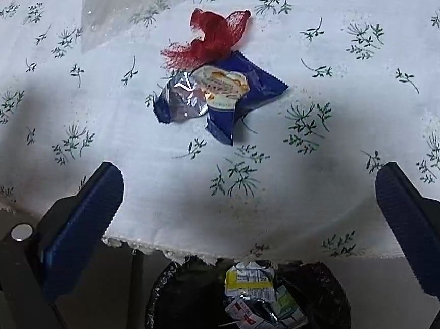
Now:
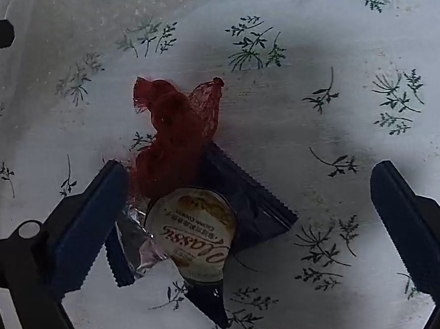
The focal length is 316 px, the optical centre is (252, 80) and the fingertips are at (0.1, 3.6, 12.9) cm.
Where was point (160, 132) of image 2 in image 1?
[206, 35]
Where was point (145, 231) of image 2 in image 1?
[188, 82]
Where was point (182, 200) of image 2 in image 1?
[215, 73]
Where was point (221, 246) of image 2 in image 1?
[237, 93]
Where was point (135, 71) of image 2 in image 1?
[192, 9]
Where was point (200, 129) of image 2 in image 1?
[232, 36]
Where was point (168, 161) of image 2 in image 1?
[208, 52]
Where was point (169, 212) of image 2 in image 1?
[205, 76]
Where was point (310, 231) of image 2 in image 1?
[297, 109]
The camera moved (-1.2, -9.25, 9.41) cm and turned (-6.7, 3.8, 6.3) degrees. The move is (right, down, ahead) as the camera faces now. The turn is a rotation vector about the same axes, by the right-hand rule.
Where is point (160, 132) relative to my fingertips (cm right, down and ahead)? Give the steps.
In image 1: (206, 35)
Lens distortion: small
With the camera's turn undone = (206, 35) rotated by (6.7, -3.8, -6.3) degrees = (176, 2)
Disparity in y = 2 − 132 = -130 px
Pixels from centre = 2 − 80 = -78 px
Depth = (focal length × move down − pixels from centre × move ahead) ÷ disparity = (316 × (-9.25) − (-78) × 9.41) ÷ (-130) = (-2923 − (-733.98)) ÷ (-130) = -2189.02 ÷ (-130) = 16.8 cm
Right of the camera ≈ -5.1 cm
Down from the camera ≈ 2.9 cm
From the fingertips = (right, down, depth) − fingertips = (-5.1, 2.9, 16.8) − (0.1, 3.6, 12.9) = (-5.2, -0.7, 3.9) cm
If I closed now, would that point be between the fingertips? no
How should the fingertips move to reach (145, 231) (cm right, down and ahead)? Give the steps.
In image 1: (188, 82)
Lens distortion: too large to triangulate
Depth ≈ 14.1 cm
Right of the camera ≈ -5.4 cm
Down from the camera ≈ 7.7 cm
From the fingertips = (right, down, depth) − fingertips = (-5.4, 7.7, 14.1) − (0.1, 3.6, 12.9) = (-5.5, 4.1, 1.2) cm
If I closed now, would that point be between the fingertips? no
